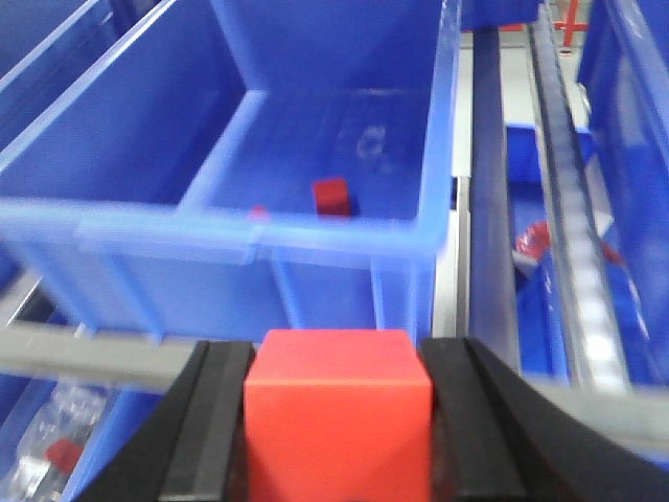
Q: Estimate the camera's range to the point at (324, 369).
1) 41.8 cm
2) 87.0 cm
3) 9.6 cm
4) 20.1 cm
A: 3
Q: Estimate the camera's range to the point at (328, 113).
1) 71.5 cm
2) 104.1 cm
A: 1
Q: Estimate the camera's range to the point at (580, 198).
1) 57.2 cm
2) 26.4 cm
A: 1
